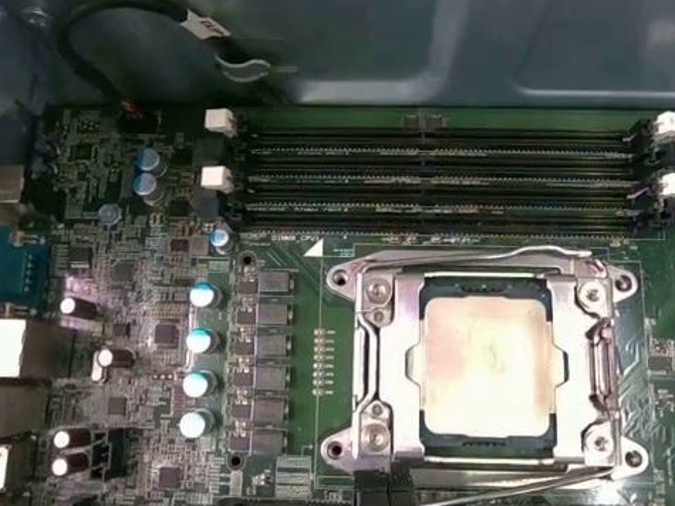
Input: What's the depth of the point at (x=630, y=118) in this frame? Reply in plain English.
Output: That's 19.6 cm.
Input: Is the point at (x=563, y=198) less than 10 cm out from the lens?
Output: No
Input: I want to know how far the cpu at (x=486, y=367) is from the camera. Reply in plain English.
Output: It's about 17.3 cm away.
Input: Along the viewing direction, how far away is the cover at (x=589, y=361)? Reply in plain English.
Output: Estimated at 17.4 cm.
